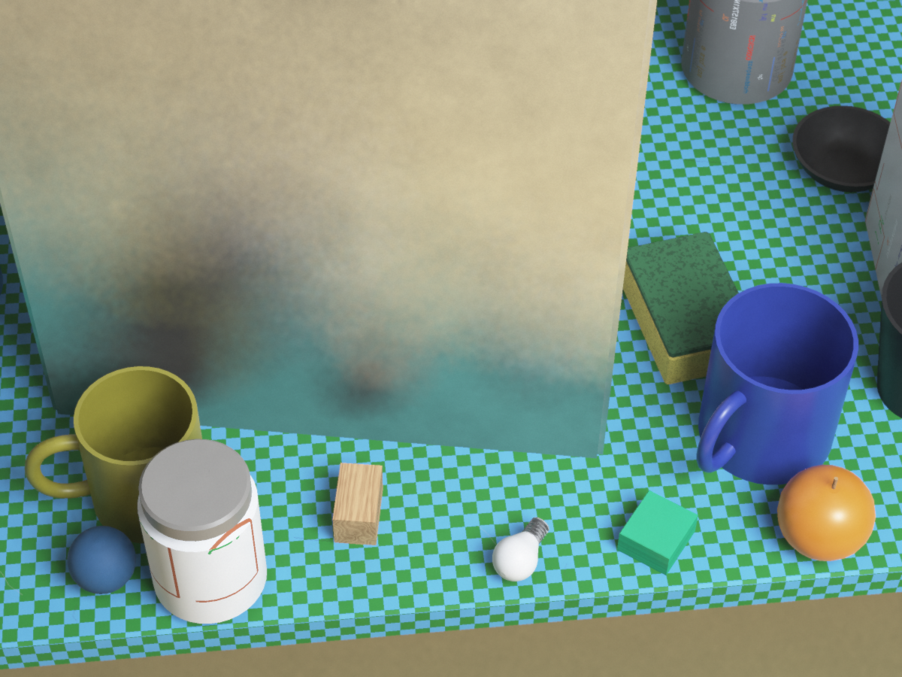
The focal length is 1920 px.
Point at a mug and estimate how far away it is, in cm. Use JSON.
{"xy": [122, 432], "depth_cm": 126.4}
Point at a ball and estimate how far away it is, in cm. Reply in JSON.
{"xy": [101, 560], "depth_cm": 118.9}
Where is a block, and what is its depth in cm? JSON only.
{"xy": [657, 532], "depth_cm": 122.7}
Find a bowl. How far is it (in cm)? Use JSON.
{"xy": [841, 147], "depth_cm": 146.8}
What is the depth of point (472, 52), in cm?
101.4
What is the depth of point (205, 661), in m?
1.898
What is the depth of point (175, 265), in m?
1.174
